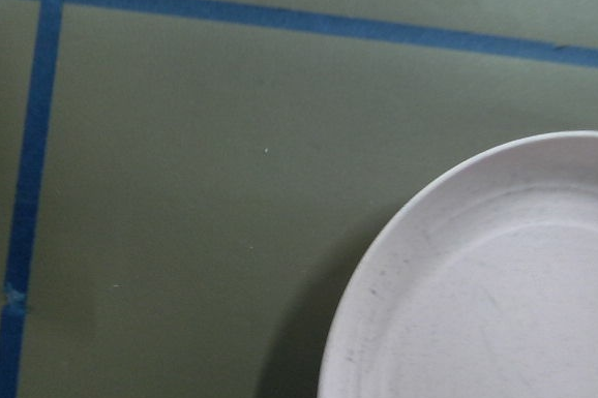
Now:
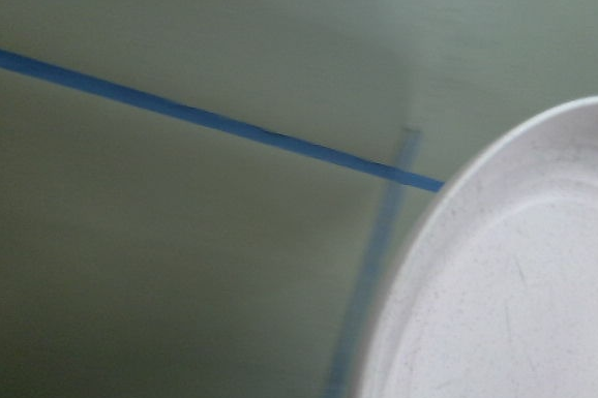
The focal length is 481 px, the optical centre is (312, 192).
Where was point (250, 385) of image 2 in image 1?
out of view
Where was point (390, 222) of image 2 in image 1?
out of view
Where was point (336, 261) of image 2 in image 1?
out of view
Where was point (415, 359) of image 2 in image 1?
moved
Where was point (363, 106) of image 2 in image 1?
out of view
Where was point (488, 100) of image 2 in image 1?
out of view
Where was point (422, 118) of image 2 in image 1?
out of view
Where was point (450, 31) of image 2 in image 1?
out of view
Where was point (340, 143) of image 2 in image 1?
out of view
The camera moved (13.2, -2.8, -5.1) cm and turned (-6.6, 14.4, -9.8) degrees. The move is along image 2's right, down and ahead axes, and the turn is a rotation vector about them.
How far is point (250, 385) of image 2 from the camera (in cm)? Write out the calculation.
Match in image 1: out of view, so can't triangulate
Depth by eye: about 33.1 cm
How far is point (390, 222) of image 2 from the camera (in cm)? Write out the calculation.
Match in image 1: out of view, so can't triangulate
Depth by eye: about 35.6 cm
